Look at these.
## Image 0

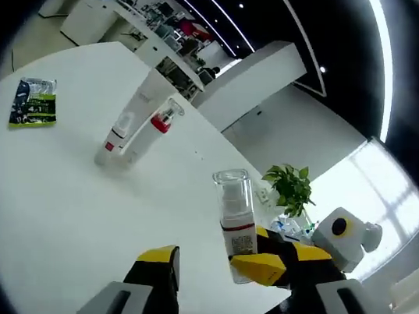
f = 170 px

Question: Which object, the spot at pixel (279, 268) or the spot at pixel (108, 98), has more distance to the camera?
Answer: the spot at pixel (108, 98)

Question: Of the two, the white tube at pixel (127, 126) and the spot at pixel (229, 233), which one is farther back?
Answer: the white tube at pixel (127, 126)

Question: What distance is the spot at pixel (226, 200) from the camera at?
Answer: 0.118m

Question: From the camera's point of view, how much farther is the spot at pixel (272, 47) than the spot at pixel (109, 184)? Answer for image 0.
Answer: 2.112m

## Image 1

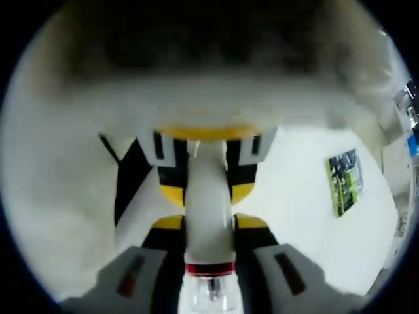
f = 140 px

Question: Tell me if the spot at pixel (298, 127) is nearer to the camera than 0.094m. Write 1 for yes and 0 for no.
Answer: 0

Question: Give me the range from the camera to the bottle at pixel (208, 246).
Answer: 0.078m

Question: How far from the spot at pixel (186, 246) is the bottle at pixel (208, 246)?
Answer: 0.016m

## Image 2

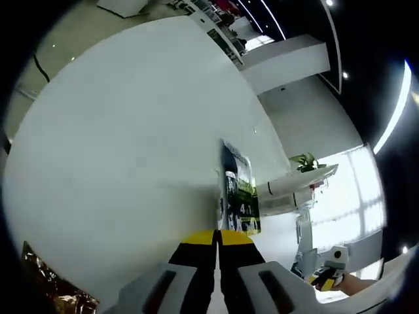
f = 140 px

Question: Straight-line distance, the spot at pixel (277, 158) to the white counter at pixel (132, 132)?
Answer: 0.767m

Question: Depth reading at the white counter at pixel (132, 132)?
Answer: 0.102m

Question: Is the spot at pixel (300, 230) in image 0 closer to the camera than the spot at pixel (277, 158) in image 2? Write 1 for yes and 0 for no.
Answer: 0

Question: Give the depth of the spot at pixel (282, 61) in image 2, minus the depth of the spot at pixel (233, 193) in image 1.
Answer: 1.656m

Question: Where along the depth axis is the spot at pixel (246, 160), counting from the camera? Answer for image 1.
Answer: 0.096m

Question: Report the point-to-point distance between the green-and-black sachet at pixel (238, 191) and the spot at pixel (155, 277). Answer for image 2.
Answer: 0.185m

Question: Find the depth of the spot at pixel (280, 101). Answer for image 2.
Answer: 2.830m

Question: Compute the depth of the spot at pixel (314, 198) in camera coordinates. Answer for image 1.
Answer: 0.171m

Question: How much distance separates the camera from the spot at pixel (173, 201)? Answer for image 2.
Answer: 0.121m

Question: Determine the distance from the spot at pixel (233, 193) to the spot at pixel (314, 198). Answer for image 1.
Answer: 0.164m

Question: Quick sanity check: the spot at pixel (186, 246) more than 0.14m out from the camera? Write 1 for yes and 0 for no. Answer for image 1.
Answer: 0

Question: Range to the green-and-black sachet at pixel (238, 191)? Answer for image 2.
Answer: 0.217m

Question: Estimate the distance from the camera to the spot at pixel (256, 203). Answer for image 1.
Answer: 0.175m

